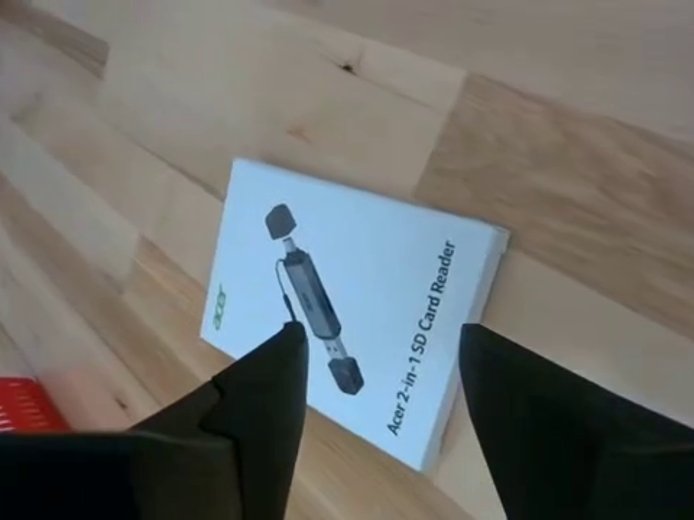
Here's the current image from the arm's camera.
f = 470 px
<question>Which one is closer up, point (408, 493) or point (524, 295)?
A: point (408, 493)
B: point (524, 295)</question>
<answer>B</answer>
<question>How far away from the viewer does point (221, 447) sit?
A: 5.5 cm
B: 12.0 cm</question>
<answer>A</answer>
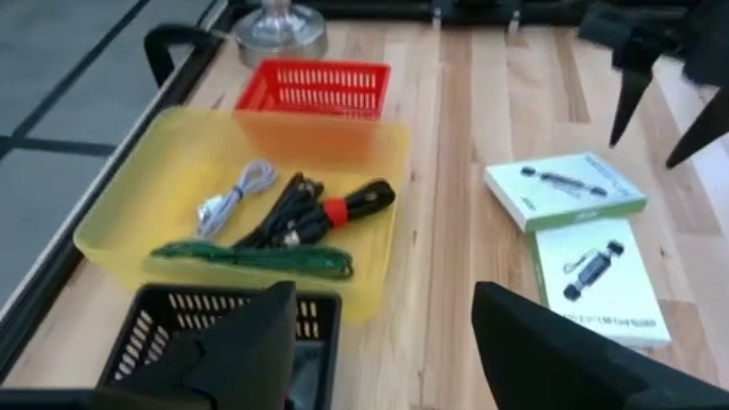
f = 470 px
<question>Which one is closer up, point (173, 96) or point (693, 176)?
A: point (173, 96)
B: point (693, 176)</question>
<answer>B</answer>
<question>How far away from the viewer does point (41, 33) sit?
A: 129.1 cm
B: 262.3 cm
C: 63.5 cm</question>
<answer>B</answer>
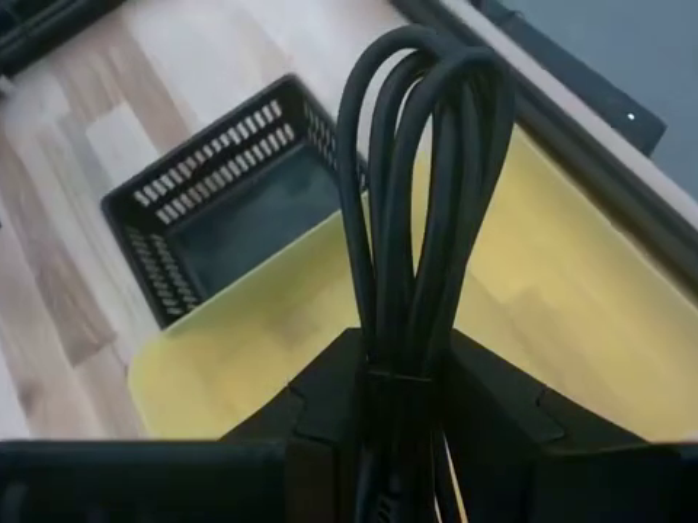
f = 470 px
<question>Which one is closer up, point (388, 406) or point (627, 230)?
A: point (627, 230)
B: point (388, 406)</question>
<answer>B</answer>
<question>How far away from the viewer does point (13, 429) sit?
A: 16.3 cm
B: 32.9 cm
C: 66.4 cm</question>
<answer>B</answer>
